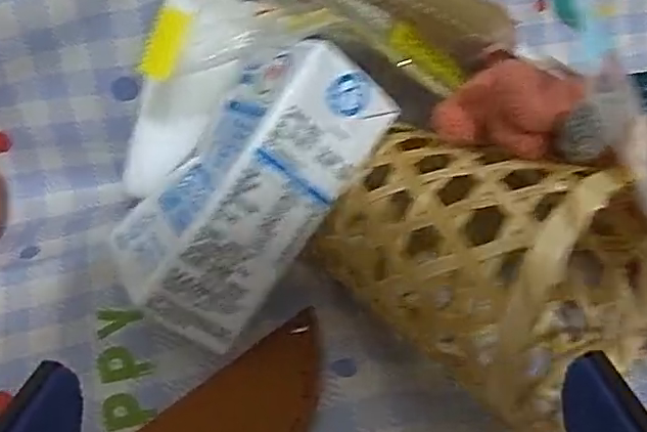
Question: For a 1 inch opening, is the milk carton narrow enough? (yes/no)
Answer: No

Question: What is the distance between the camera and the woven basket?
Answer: 6.4 inches, roughly.

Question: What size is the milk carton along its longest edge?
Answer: around 4.2 inches

